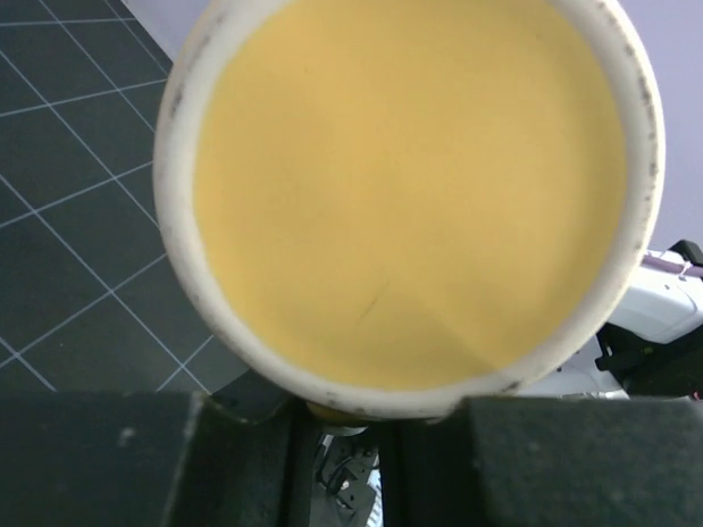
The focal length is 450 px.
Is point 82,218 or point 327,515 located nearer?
point 82,218

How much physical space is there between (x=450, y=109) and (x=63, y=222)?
0.508 metres

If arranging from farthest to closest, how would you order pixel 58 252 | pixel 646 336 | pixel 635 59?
pixel 58 252 > pixel 646 336 > pixel 635 59

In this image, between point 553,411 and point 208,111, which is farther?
point 208,111

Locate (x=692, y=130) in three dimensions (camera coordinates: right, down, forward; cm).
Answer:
(44.6, -17.5, 57.4)

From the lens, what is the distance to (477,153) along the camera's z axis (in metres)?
0.072

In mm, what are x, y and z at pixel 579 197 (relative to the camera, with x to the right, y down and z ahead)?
(37, -11, 73)

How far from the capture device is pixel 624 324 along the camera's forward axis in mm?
357

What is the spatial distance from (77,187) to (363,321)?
53.0 centimetres

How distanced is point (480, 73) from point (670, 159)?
0.678m

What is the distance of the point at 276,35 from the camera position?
6.9 centimetres

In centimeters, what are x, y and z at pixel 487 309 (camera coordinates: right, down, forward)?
(2.2, 0.8, 7.3)

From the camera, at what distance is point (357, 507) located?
552 millimetres

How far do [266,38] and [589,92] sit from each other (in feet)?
0.167

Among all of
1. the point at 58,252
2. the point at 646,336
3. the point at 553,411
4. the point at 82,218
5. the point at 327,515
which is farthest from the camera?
the point at 327,515

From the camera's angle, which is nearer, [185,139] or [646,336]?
[185,139]

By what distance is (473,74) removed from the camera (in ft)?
0.231

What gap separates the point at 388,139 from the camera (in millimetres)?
73

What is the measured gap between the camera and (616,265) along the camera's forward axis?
0.074 metres

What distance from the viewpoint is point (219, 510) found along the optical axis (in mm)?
32

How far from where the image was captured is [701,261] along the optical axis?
36.4 centimetres

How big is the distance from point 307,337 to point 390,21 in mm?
53
